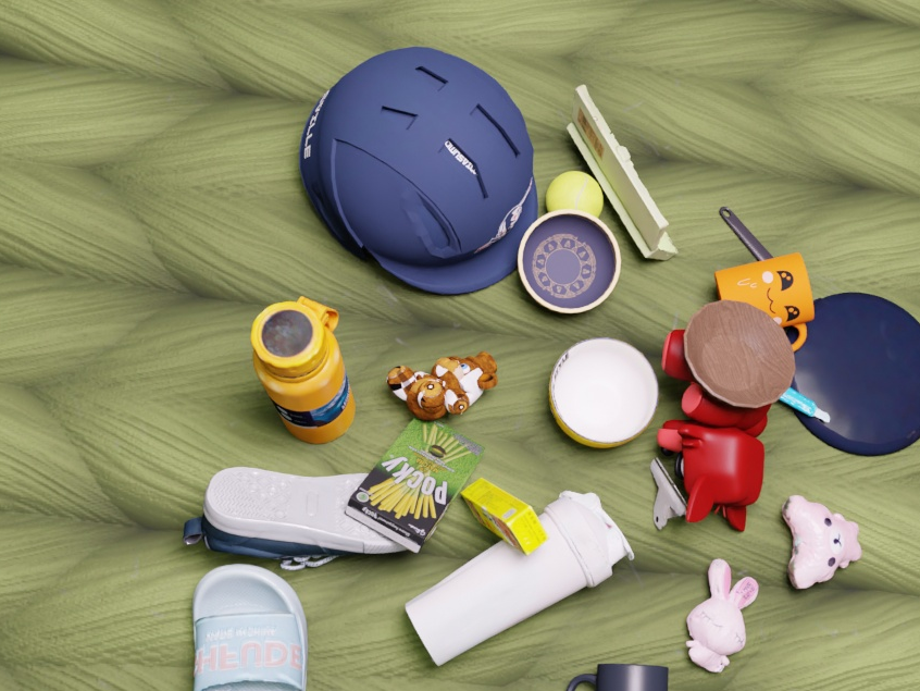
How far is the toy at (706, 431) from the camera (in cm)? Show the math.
Endpoints: (673, 329), (662, 528)
Actual size: about 20.8 cm
Size in the image = sqrt((673 - 662)^2 + (528 - 329)^2) = 199 px
Focal length: about 1000 px
Distance = focal length * actual size / size in the image = 1000 * 20.8 / 199 = 104.5 cm
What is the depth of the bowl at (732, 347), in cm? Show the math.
Endpoints: (683, 354), (794, 354)
Actual size: about 10.9 cm
Size in the image = 794 - 683 = 111 px
Distance = focal length * actual size / size in the image = 1000 * 10.9 / 111 = 98.2 cm
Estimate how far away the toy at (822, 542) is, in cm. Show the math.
Endpoints: (800, 495), (800, 589)
Actual size: about 10.2 cm
Size in the image = 589 - 495 = 94 px
Distance = focal length * actual size / size in the image = 1000 * 10.2 / 94 = 108.5 cm
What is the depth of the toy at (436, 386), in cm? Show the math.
Endpoints: (390, 387), (497, 367)
Actual size: about 11.5 cm
Size in the image = sqrt((497 - 390)^2 + (387 - 367)^2) = 109 px
Distance = focal length * actual size / size in the image = 1000 * 11.5 / 109 = 105.5 cm
